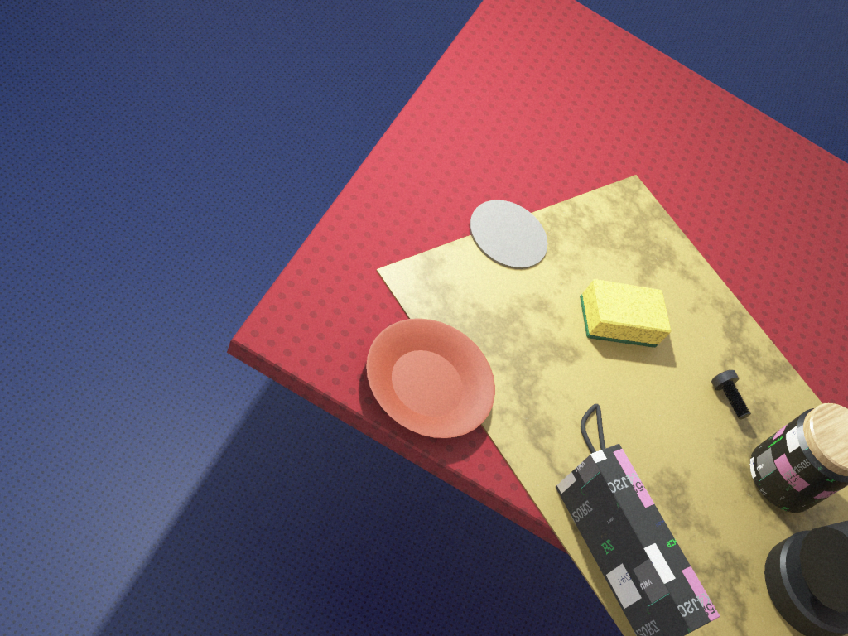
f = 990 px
> What's the distance from my viewpoint to the surface at 633,505? Tell me briefly.
Roughly 949 millimeters from the viewpoint.
> More than 1000 millimeters between the camera and the surface at 239,111? Yes or no?
Yes
> What's the z-distance of the jar at pixel 804,460 from the camera? Tell me briefly.
I'd say 1045 millimeters.
> How far away does the box at pixel 634,546 sit from the point where this was shot? Tell me briefly.
The box at pixel 634,546 sits about 938 millimeters away.
> Tell me the distance from the camera to the plate at pixel 431,378. Tell me briefly.
It's about 1046 millimeters away.
> Which is further into the scene, the surface at 255,445 or the surface at 662,463? Tell me briefly.
My answer is the surface at 255,445.
> Estimate the distance that separates the jar at pixel 804,460 and the surface at 662,463. Tell me briefly.
That's roughly 146 millimeters.
